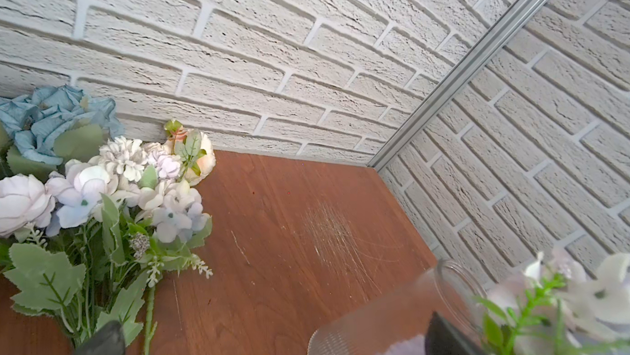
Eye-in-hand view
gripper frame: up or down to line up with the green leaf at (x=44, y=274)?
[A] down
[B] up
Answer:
A
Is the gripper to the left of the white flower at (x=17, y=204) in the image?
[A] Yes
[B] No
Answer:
B
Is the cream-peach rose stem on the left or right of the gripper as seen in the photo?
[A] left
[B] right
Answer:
A
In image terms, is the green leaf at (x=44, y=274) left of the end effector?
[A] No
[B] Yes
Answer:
B
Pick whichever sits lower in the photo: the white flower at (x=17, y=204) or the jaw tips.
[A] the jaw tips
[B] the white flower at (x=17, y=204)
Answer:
A
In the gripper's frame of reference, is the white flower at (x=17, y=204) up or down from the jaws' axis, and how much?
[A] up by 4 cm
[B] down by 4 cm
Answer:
B
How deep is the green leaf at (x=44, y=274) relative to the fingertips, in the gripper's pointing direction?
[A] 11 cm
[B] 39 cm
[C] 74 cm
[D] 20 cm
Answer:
A
